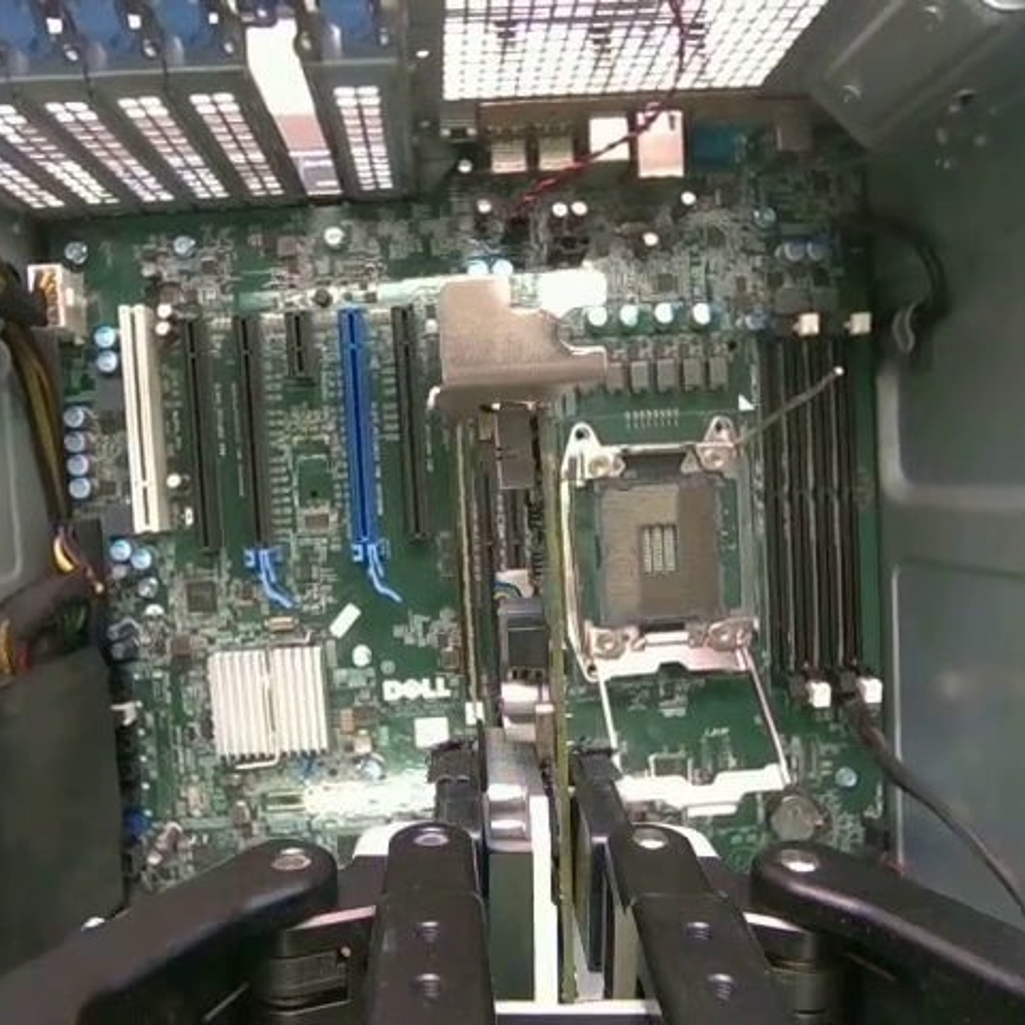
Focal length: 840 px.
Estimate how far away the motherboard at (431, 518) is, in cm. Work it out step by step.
Actual span ≈ 30.4 cm
Endpoints: (109, 539), (872, 491)
Span in the image = √((872 - 109)² + (539 - 491)²) = 765 px
Distance from the camera = focal length × actual span / span in the image = 840 × 30.4 / 765 = 33.4 cm
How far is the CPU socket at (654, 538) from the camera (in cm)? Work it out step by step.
Actual span ≈ 8.6 cm
Endpoints: (648, 444), (663, 664)
Span in the image = √((663 - 648)² + (664 - 444)²) = 221 px
Distance from the camera = focal length × actual span / span in the image = 840 × 8.6 / 221 = 32.7 cm
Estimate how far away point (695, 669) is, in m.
0.33
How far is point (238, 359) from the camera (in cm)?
32.3
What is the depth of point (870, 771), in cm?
34.4
